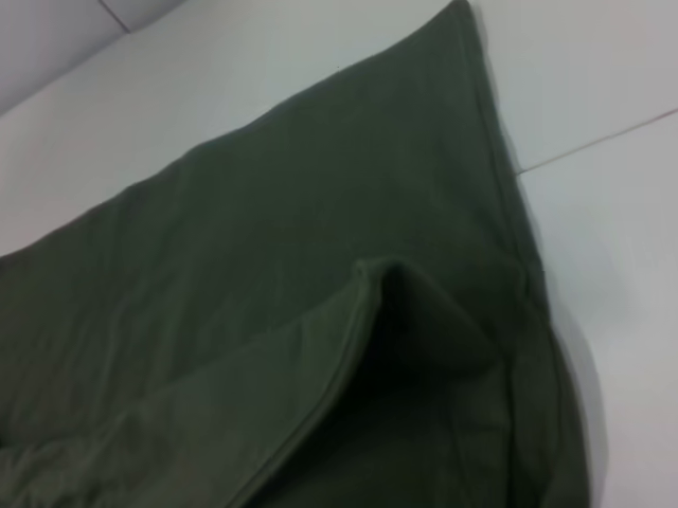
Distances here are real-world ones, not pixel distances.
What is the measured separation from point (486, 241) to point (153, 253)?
28.2cm

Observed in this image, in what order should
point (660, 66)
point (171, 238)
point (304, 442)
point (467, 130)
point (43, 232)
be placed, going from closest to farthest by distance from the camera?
point (304, 442)
point (660, 66)
point (467, 130)
point (171, 238)
point (43, 232)

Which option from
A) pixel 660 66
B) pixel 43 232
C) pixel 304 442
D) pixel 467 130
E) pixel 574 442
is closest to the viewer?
pixel 574 442

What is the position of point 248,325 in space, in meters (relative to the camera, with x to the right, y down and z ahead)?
(-0.058, 0.041, 0.383)

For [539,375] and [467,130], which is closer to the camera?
[539,375]

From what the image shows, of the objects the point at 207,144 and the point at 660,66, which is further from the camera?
the point at 207,144

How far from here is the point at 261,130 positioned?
0.532 metres

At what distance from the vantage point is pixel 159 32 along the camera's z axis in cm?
86.7

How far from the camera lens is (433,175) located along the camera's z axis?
1.242 ft

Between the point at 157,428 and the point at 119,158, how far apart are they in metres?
0.384

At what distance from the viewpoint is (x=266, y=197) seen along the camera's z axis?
46.3 cm

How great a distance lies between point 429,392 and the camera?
290 mm

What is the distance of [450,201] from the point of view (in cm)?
35.8

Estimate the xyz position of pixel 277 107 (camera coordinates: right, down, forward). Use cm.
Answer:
(-5.7, -12.7, 54.4)

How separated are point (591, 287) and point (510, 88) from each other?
162mm

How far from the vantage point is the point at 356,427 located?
29.6 centimetres

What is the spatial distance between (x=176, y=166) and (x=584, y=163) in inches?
14.59

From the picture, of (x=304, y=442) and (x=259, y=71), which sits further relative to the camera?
(x=259, y=71)

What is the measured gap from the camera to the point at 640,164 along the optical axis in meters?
0.309

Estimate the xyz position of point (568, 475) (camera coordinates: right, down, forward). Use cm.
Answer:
(8.4, 8.2, 24.2)

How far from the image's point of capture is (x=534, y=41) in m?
0.411

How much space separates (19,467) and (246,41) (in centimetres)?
45.9

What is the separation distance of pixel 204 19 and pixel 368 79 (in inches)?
15.52
